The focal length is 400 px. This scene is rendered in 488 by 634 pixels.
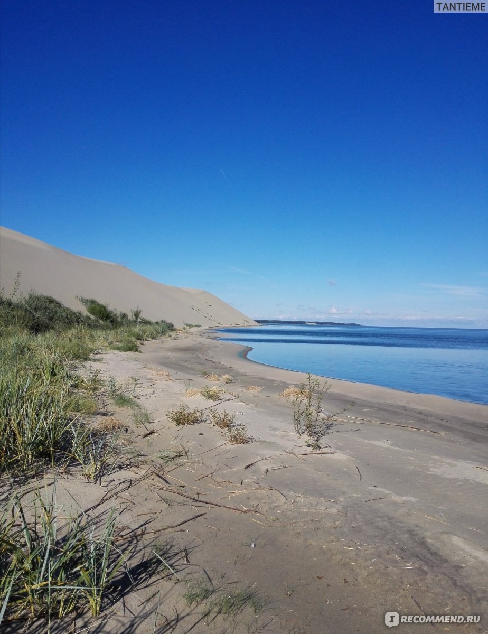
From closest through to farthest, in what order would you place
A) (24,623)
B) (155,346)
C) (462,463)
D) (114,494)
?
(24,623) → (114,494) → (462,463) → (155,346)

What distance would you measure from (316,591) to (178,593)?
85 cm

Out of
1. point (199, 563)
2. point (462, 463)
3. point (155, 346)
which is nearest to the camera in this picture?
point (199, 563)

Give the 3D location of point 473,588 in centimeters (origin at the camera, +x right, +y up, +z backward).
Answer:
(146, -173, -256)

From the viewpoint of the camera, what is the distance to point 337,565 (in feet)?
9.05

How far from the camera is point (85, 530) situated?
270cm

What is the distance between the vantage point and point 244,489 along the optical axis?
12.6ft

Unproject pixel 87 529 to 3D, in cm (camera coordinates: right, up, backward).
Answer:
(-108, -146, -277)

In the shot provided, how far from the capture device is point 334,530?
3.19 meters

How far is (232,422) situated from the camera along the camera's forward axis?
5.81 m

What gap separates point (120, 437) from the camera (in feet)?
16.0

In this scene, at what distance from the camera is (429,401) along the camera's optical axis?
9.58m

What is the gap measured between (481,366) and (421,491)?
17494 mm

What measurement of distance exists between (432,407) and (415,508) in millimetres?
5999

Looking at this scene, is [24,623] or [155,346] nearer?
[24,623]

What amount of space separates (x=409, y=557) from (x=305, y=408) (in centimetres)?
358

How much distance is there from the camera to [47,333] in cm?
1278

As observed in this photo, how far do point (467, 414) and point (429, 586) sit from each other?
22.5 feet

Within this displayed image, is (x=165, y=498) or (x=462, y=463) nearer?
(x=165, y=498)

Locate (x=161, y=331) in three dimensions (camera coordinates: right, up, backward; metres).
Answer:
(-6.28, -1.06, -30.59)

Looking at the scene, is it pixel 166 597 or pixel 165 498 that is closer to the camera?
pixel 166 597

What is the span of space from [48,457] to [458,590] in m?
3.52

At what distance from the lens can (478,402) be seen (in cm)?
998
